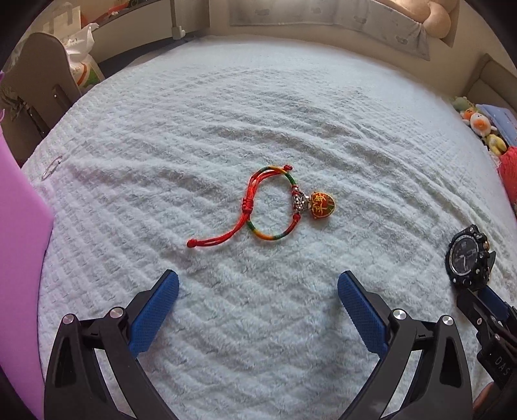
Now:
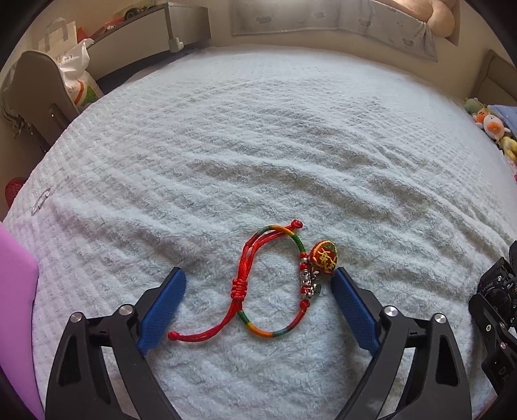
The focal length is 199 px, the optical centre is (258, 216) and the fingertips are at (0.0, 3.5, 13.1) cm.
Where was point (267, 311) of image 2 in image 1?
[268, 223]
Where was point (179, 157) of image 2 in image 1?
[195, 124]
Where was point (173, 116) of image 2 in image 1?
[184, 94]
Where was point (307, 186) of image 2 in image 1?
[296, 145]
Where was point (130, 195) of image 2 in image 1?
[154, 150]
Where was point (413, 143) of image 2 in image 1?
[388, 125]
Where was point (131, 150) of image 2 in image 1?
[148, 119]
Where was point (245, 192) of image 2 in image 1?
[250, 147]
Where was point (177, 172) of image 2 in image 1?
[194, 134]
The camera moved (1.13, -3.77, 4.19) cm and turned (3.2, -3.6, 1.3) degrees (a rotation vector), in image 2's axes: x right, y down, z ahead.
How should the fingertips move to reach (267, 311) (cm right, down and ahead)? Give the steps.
In image 1: (268, 223)
Lens distortion: too large to triangulate
Depth by eye ≈ 9.4 cm
Right of the camera ≈ 0.4 cm
Down from the camera ≈ 4.9 cm
From the fingertips = (right, down, depth) - fingertips = (0.4, 4.9, 9.4) - (0.0, 3.5, 13.1) = (0.4, 1.4, -3.7) cm
Is that point where the fingertips would close? maybe
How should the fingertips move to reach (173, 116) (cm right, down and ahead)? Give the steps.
In image 1: (184, 94)
Lens distortion: too large to triangulate
Depth by eye ≈ 22.4 cm
Right of the camera ≈ -11.4 cm
Down from the camera ≈ -13.4 cm
From the fingertips = (right, down, depth) - fingertips = (-11.4, -13.4, 22.4) - (0.0, 3.5, 13.1) = (-11.4, -16.9, 9.3) cm
Is that point where the fingertips would close? no
